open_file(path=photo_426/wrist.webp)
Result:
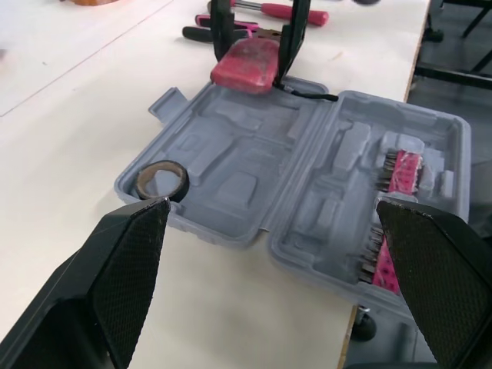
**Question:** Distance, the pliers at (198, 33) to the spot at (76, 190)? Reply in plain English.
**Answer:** I'd say 266 mm.

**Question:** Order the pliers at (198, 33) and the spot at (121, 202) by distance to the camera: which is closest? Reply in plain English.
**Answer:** Should be the spot at (121, 202).

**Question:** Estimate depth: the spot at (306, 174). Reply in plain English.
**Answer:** About 237 mm.

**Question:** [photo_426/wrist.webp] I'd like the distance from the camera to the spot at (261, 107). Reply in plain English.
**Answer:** About 308 mm.

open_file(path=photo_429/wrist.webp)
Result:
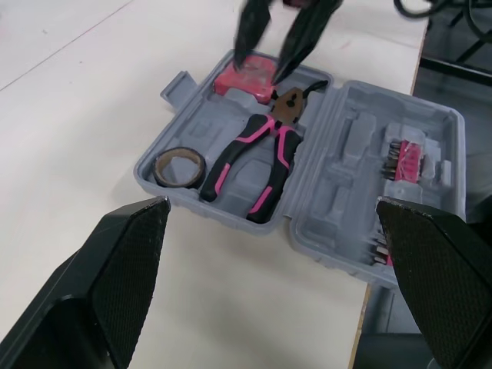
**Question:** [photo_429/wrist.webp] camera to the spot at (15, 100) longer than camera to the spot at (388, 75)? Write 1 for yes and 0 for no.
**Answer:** 0

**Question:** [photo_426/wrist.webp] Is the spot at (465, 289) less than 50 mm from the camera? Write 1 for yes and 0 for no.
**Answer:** 0

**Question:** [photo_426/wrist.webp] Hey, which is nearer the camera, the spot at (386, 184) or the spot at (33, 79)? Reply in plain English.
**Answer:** The spot at (386, 184) is closer to the camera.

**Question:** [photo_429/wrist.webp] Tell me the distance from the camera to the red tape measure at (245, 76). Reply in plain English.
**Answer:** Somewhere near 305 mm.

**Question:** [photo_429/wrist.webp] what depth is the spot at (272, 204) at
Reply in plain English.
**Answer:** Maybe 230 mm.

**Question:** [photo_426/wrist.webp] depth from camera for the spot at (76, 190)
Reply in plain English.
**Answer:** The depth is 251 mm.

